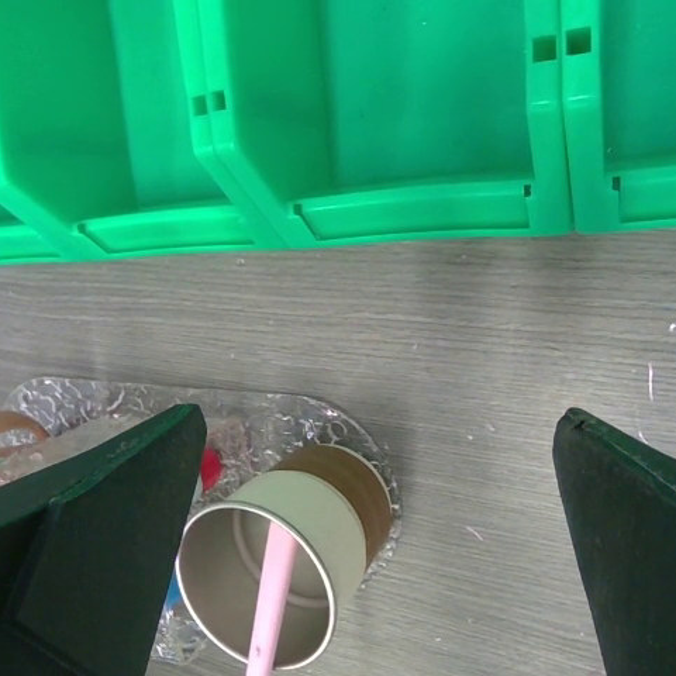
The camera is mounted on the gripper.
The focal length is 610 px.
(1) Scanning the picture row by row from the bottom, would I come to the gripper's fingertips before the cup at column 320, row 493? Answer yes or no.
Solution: No.
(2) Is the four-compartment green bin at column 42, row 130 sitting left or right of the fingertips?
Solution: It's left for the four-compartment green bin at column 42, row 130.
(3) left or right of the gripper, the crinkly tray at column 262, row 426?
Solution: Confirmed: left.
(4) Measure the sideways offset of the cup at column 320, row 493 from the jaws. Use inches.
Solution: Something like 1.0in left.
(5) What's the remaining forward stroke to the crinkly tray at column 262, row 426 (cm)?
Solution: Approx. 10.0cm.
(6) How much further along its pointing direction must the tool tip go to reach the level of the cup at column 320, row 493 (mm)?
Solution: Looks like 37mm.
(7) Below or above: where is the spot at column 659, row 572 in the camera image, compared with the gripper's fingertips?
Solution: In the camera image, the spot at column 659, row 572 is below the gripper's fingertips.
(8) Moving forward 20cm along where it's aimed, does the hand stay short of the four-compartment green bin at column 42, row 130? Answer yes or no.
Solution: No
